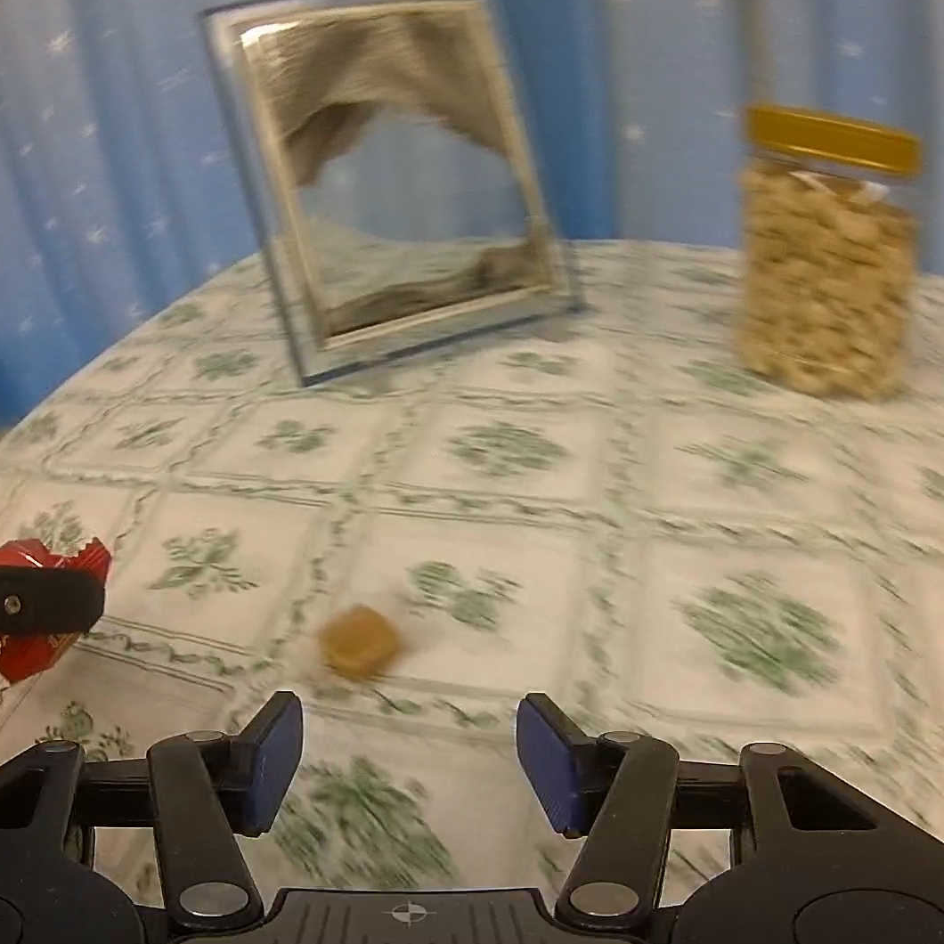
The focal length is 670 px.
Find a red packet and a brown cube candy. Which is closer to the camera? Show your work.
Red packet: pixel (20, 656), depth ≈ 15.8 cm
Brown cube candy: pixel (357, 640), depth ≈ 19.8 cm
Depths: 15.8 < 19.8
Answer: red packet
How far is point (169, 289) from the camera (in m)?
0.747
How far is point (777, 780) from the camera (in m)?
0.074
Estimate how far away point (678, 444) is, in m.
0.258
